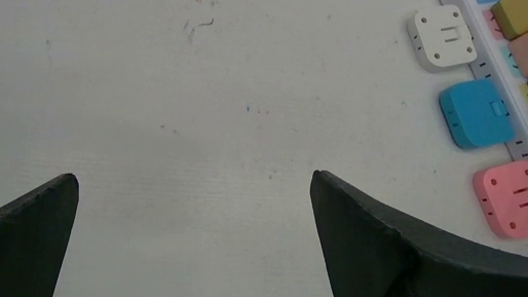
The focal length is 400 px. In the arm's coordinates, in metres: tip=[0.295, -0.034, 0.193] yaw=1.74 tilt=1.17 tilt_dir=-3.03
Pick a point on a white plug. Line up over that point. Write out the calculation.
White plug: pixel (442, 41)
Where the gripper would land: (167, 215)
Offset right in the image ≈ 0.269 m
Offset up in the image ≈ 0.173 m
Image right, in the arm's axes = (cos(yaw), sin(yaw)) = (cos(1.74), sin(1.74)) = (-0.168, 0.986)
Image up, in the arm's axes = (-sin(yaw), cos(yaw)) = (-0.986, -0.168)
Move = offset right × image right + offset up × image up = 0.269 × (-0.168, 0.986) + 0.173 × (-0.986, -0.168) = (-0.216, 0.236) m
Goal = tip + move = (0.295, -0.034) + (-0.216, 0.236) = (0.079, 0.202) m
Distance to move = √((-0.216)² + 0.236²) = 0.320 m
Already lined up (within 0.02 m)? 0.320 ≥ 0.02, so no
